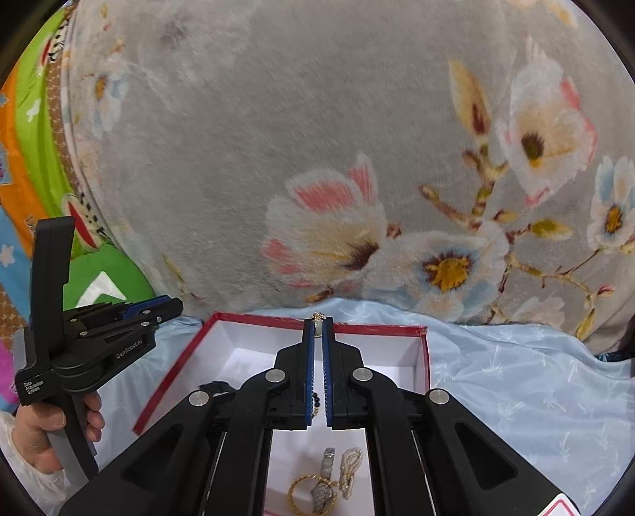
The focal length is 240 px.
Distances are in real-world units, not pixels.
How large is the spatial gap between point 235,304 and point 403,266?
310 millimetres

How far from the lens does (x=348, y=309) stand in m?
0.361

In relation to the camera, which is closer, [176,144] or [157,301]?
[157,301]

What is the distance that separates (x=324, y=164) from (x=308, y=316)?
22.0cm

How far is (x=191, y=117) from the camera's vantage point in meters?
0.235

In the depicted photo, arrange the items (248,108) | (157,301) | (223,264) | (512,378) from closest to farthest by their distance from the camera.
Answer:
(157,301) < (248,108) < (512,378) < (223,264)

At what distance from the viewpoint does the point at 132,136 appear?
26.5 cm

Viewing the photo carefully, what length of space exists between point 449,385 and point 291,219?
1.018 ft

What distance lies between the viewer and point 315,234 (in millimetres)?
309

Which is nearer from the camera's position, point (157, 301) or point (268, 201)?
point (157, 301)

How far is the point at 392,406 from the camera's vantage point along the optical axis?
62mm

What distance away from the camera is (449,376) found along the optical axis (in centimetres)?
28.8

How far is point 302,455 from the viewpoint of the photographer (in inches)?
9.37

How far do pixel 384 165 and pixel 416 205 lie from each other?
0.193ft

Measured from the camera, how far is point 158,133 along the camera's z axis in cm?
25.6

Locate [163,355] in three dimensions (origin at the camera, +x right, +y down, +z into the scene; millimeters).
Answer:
(-312, 178, 399)

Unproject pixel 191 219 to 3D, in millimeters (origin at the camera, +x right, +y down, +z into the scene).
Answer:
(-198, -73, 339)

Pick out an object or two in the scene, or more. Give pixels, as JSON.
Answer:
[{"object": "pale gold-capped pendant", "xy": [318, 326]}]
